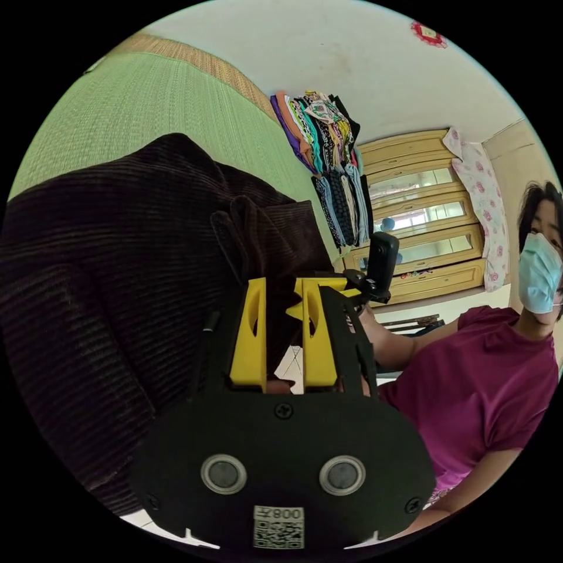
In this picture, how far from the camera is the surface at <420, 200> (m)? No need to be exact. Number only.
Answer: 1.43
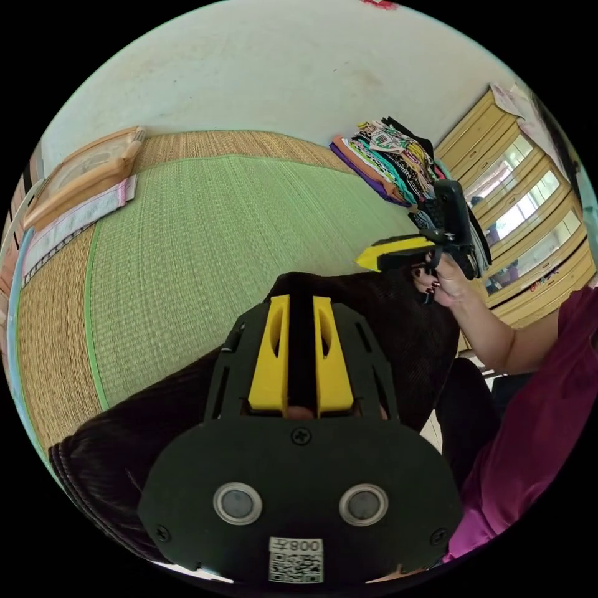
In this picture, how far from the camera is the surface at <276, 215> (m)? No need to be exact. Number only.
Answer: 0.37
